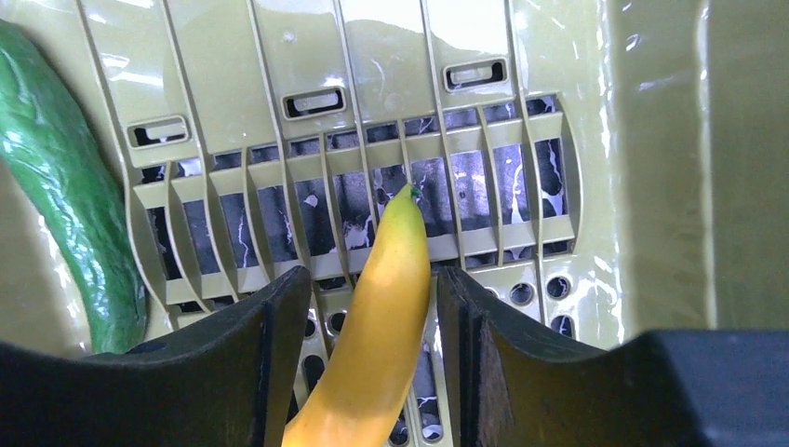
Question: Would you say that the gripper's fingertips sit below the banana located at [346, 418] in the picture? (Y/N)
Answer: N.

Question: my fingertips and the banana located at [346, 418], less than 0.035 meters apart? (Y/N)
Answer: N.

